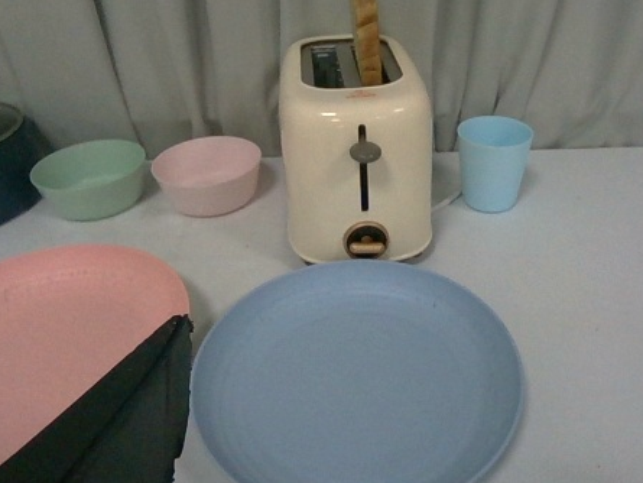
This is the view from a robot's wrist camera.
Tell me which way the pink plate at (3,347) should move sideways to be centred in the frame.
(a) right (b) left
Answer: a
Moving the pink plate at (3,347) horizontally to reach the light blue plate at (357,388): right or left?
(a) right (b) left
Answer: a
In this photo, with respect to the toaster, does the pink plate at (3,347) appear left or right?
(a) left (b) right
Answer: a
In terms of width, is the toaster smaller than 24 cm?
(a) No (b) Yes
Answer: b
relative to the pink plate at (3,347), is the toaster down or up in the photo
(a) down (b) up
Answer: b
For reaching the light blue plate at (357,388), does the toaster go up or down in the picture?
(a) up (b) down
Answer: b
